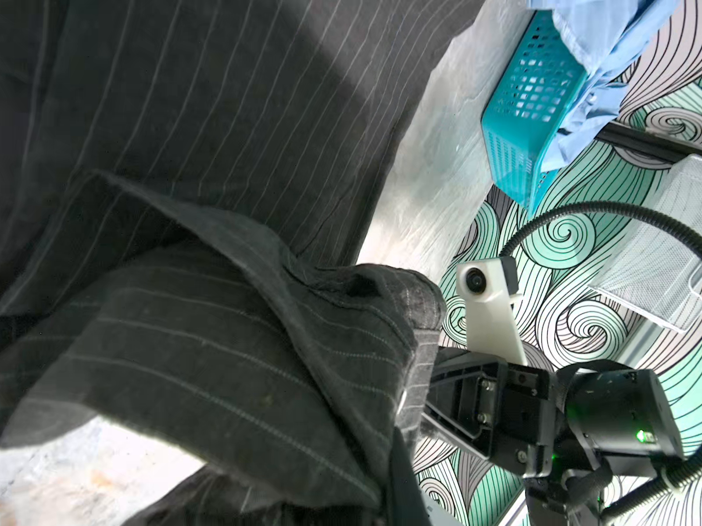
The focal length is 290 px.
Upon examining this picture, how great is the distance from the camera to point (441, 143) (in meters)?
0.364

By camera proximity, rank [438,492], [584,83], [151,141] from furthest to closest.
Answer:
[438,492], [584,83], [151,141]

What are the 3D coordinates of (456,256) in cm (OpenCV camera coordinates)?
(28.4, -1.6, 77.3)

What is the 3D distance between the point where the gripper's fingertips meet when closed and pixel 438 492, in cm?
88.8

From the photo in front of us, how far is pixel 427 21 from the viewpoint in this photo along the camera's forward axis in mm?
233

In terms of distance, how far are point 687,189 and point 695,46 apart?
22.6 centimetres

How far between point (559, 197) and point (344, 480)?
0.810m

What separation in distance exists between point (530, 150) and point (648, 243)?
14.76 inches

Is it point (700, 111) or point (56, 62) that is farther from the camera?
point (700, 111)

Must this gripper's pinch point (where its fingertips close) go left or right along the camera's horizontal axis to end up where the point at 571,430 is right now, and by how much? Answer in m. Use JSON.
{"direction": "right", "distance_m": 0.182}

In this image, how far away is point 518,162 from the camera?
0.433 meters

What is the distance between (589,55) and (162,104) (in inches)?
16.79

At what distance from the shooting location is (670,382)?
55.7 cm

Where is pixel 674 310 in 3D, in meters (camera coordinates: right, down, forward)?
(0.588, 0.080, 0.489)

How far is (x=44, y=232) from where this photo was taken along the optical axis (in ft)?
0.369

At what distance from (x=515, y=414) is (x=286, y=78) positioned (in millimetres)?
243

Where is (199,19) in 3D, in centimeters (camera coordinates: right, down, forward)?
(-5.7, -8.7, 11.9)

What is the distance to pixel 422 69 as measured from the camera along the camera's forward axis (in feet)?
0.849

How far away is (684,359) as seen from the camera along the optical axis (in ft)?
1.802

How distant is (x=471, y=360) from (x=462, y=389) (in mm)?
21

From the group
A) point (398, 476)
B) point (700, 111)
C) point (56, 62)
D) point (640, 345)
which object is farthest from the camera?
point (640, 345)

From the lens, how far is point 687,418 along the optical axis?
0.540 meters

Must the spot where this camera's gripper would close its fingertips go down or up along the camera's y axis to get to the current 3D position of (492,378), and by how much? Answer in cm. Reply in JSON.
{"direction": "down", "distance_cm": 2.5}

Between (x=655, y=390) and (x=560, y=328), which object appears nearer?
(x=655, y=390)

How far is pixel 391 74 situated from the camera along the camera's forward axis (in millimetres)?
229

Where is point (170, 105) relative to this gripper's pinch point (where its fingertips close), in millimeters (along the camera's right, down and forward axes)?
(-75, -110, 28)
